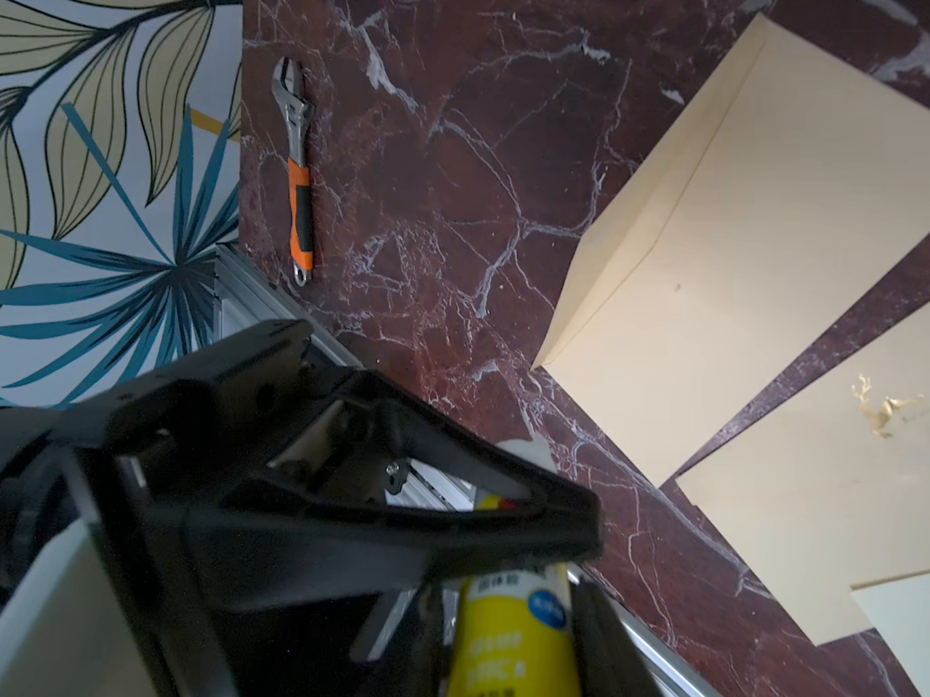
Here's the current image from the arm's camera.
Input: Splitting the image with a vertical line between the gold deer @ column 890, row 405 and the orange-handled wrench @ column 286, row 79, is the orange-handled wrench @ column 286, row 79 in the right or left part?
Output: Left
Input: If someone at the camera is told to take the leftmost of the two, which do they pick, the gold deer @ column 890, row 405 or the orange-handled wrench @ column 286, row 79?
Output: The orange-handled wrench
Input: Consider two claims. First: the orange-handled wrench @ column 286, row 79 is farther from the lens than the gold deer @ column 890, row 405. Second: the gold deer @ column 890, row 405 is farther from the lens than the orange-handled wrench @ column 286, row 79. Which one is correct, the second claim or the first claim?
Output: The first claim
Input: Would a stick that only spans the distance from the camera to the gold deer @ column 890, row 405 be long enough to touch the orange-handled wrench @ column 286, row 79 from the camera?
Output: No
